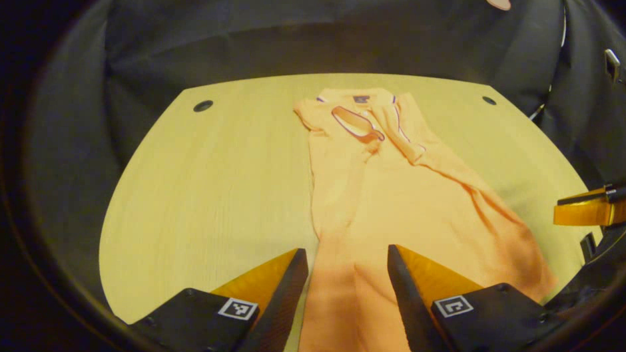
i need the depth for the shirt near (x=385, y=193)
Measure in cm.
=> 29.4 centimeters
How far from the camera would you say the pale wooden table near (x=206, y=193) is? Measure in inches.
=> 12.2 inches
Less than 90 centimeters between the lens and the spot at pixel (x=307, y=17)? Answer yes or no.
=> yes
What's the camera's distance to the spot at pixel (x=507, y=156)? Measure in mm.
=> 314 millimeters
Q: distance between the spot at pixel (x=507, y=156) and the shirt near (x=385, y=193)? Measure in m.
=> 0.319 meters
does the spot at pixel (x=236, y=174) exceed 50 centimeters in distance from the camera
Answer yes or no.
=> no
